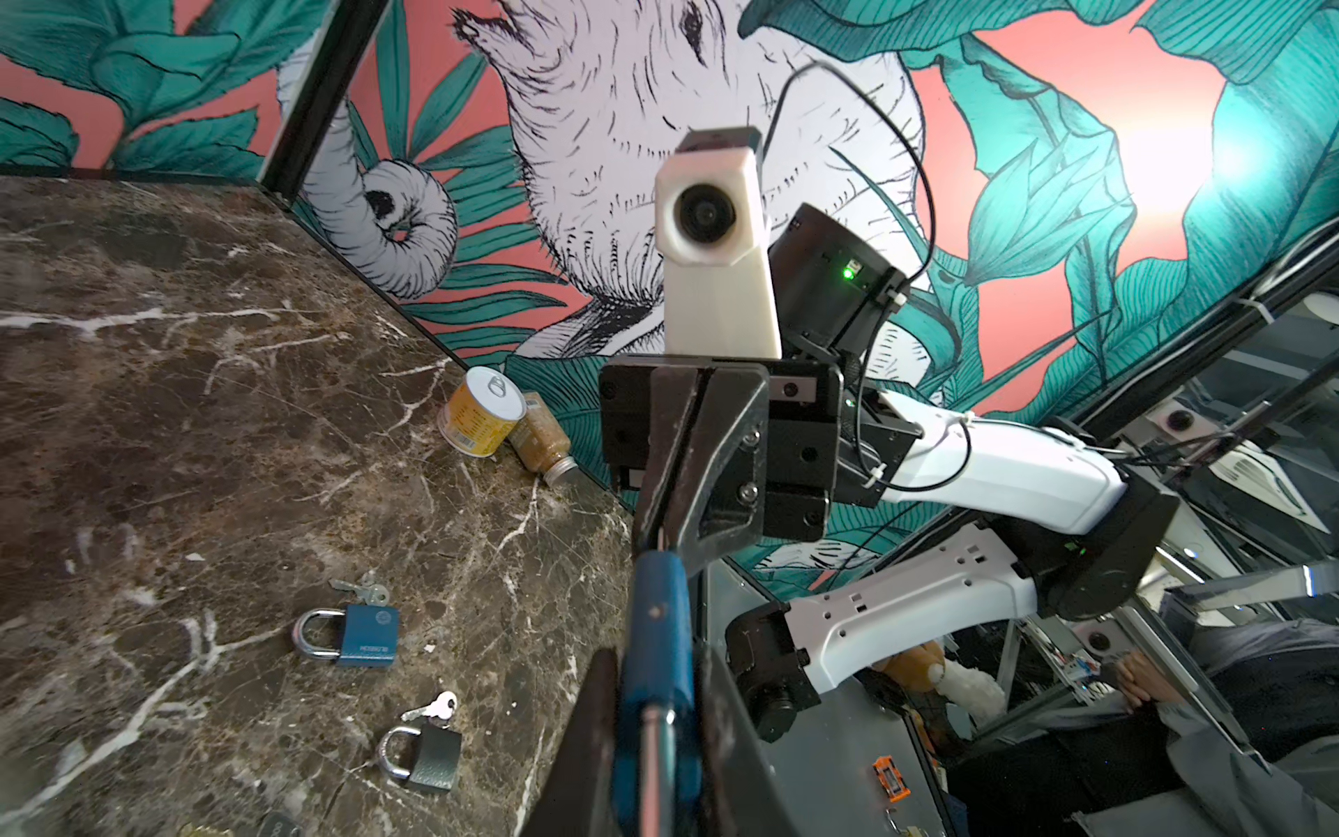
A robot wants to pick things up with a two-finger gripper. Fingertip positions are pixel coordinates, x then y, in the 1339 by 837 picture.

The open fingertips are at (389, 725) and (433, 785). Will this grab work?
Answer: No

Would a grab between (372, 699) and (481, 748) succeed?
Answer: No

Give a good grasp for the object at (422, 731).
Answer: [[398, 809], [429, 711]]

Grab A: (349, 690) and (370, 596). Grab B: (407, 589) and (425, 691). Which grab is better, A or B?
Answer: A

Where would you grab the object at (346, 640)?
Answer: [[334, 685], [350, 596]]

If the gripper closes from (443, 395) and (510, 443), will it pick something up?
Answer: Yes

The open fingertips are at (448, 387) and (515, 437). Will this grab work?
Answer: Yes

